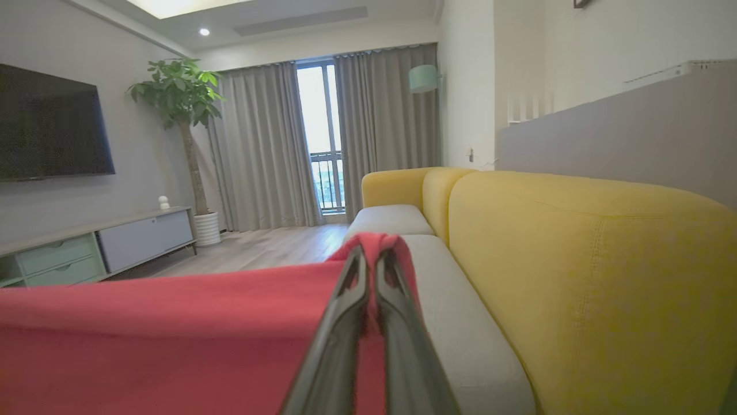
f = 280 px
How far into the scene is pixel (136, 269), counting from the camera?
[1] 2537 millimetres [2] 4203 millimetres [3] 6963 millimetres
[1] 2537 millimetres
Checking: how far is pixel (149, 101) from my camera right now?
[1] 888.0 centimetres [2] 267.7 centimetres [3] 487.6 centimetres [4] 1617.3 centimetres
[2] 267.7 centimetres
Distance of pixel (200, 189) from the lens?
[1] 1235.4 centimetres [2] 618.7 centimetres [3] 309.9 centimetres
[3] 309.9 centimetres
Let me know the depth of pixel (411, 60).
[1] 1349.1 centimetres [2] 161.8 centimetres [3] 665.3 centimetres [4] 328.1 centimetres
[4] 328.1 centimetres
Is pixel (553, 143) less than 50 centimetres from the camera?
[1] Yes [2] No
[2] No
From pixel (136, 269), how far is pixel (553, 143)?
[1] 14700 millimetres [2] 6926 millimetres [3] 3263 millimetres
[3] 3263 millimetres
